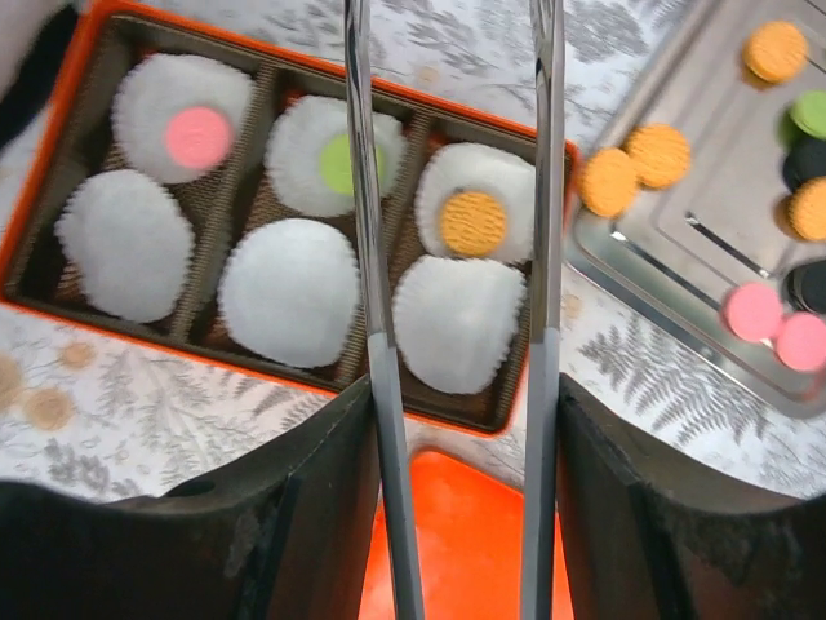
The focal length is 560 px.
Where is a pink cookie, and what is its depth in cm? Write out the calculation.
Position in the image: (803, 342)
Edge pixels: (794, 368), (816, 317)
Span in pixels = √((816 − 794)² + (368 − 317)²) = 56 px
True span ≈ 4.3 cm
Distance from the camera = focal length × true span / span in pixels = 560 × 4.3 / 56 = 43.0 cm
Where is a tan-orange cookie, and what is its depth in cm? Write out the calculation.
Position in the image: (658, 149)
Edge pixels: (647, 124), (673, 184)
Span in pixels = √((673 − 647)² + (184 − 124)²) = 65 px
True span ≈ 4.9 cm
Distance from the camera = focal length × true span / span in pixels = 560 × 4.9 / 65 = 42.2 cm
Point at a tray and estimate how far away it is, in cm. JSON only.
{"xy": [697, 242], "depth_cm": 42.9}
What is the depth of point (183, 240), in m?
0.36
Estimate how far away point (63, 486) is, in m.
0.36
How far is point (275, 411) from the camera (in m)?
0.38
